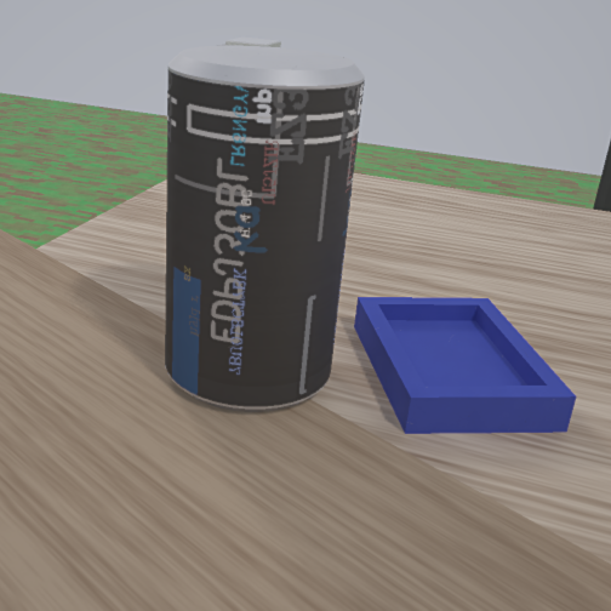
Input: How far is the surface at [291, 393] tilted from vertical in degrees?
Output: 0
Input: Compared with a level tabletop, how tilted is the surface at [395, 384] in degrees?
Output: 89
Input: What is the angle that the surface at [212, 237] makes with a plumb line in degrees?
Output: 0
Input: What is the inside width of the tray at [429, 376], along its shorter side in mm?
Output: 47
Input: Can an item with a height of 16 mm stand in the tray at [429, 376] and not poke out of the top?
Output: No.
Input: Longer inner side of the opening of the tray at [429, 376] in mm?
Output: 68
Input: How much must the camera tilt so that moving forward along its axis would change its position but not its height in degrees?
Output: 25
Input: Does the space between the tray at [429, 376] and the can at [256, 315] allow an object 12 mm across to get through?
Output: Yes.
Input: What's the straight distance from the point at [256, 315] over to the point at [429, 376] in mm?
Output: 83
